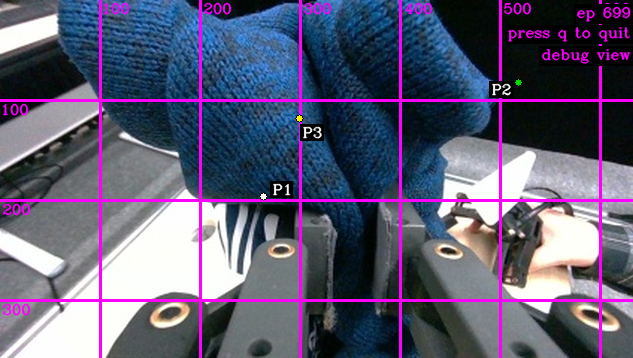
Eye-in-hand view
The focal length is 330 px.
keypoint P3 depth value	7.8 cm
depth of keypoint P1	8.4 cm
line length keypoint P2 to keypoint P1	78.1 cm
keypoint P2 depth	68.9 cm
